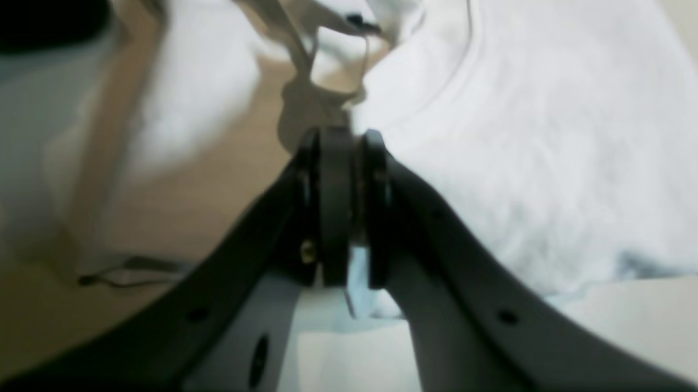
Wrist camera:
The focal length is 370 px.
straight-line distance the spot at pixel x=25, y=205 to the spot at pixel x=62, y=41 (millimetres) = 69
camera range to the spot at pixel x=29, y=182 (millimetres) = 147
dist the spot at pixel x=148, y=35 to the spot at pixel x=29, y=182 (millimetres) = 78
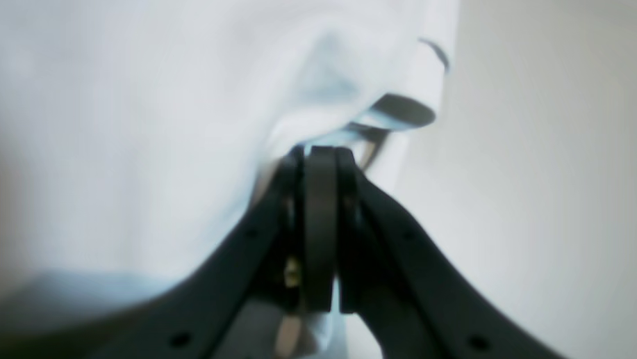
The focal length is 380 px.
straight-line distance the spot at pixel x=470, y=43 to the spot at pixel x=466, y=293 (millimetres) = 113
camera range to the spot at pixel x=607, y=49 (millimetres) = 165
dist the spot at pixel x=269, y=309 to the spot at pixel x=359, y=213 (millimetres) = 30
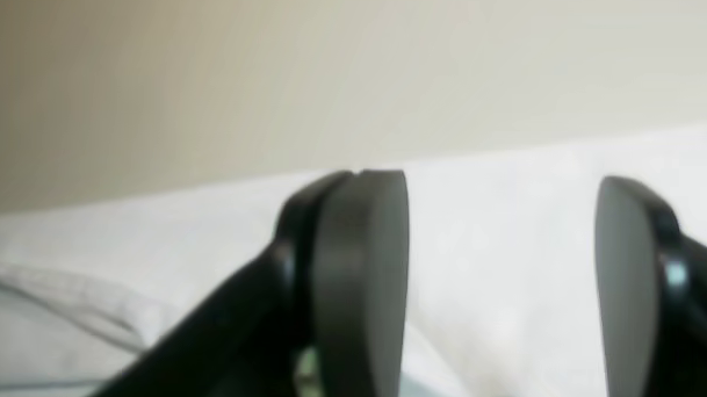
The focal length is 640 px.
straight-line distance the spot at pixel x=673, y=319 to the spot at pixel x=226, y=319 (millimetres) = 59
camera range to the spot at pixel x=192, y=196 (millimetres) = 334
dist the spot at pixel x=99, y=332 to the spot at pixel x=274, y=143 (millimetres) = 123
